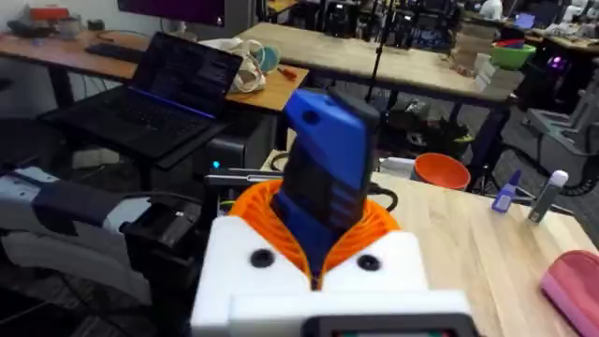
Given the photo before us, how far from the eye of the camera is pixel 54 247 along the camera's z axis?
392mm

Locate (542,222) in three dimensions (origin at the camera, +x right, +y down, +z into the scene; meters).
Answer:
(0.573, 0.142, 0.820)

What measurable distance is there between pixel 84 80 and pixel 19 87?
358 millimetres

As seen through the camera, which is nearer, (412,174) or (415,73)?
(412,174)

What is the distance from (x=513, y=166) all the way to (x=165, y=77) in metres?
2.661

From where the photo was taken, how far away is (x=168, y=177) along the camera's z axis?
5.953ft

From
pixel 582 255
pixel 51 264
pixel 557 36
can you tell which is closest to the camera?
pixel 51 264

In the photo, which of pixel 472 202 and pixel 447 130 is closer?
pixel 472 202

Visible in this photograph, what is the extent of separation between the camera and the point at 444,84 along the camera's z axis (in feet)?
6.567

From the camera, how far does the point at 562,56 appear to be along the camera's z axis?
3952 mm

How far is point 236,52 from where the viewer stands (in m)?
1.368

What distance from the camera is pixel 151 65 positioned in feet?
3.243

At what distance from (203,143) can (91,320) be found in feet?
3.054

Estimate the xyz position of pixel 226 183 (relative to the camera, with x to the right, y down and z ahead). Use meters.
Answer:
(-0.059, 0.016, 0.260)

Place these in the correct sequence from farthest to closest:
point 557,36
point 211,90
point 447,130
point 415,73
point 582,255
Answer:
point 557,36 > point 447,130 > point 415,73 > point 211,90 > point 582,255

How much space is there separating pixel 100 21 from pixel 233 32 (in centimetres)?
94.8

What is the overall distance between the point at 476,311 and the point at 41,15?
86.79 inches

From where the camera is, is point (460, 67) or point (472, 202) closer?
point (472, 202)

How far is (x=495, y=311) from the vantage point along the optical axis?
578 millimetres

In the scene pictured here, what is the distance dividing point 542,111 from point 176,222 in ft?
13.530

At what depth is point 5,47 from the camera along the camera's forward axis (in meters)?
1.542

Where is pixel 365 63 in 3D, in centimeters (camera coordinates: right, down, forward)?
(38.1, -61.8, 210.6)

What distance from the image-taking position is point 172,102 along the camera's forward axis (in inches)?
37.29
